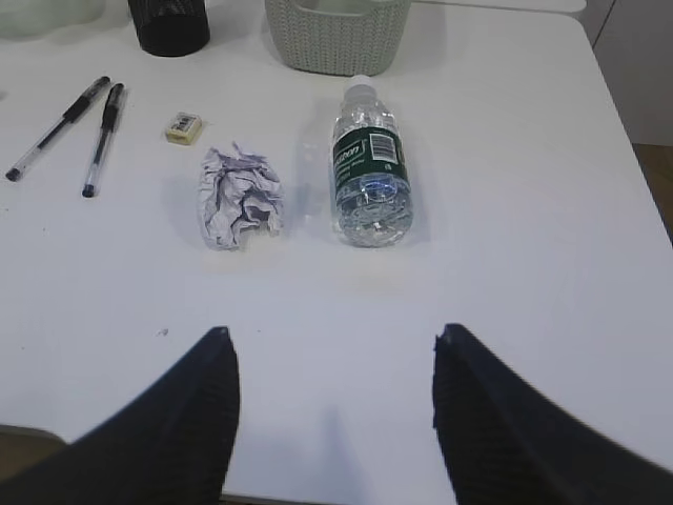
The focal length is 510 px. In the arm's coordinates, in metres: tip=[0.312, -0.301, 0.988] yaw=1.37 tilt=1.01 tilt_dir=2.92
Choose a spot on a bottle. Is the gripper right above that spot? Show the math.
Bottle: pixel (374, 210)
Spot straight below the gripper: (316, 482)
Gap right in the image ~ 0.041 m
Gap up in the image ~ 0.178 m
Image right, in the arm's axes = (cos(yaw), sin(yaw)) = (cos(1.37), sin(1.37)) = (0.199, 0.980)
Image up, in the arm's axes = (-sin(yaw), cos(yaw)) = (-0.980, 0.199)
Move = gap right * image right + gap up * image up = 0.041 * (0.199, 0.980) + 0.178 * (-0.980, 0.199) = (-0.166, 0.076) m
Goal = tip + move = (0.312, -0.301) + (-0.166, 0.076) = (0.146, -0.225) m
Distance to move = sqrt((-0.166)**2 + 0.076**2) = 0.183 m
Lined up (within 0.02 m)? 0.183 >= 0.02, so no
